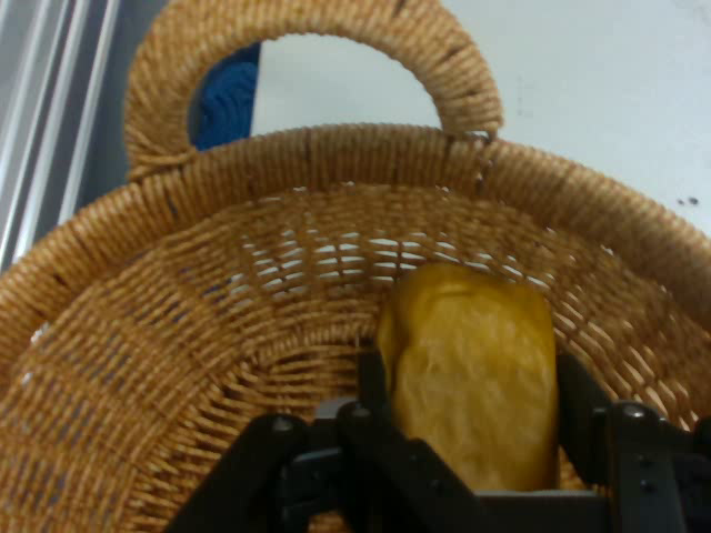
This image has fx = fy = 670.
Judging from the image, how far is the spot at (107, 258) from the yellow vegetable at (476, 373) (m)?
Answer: 0.118 meters
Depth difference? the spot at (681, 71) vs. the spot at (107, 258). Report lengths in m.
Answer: 0.073 meters
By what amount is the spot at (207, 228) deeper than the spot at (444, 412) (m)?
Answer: 0.036 meters
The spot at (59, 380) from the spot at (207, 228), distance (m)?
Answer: 0.069 meters
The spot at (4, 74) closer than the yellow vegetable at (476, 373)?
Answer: no
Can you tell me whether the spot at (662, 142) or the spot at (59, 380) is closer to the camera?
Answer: the spot at (59, 380)
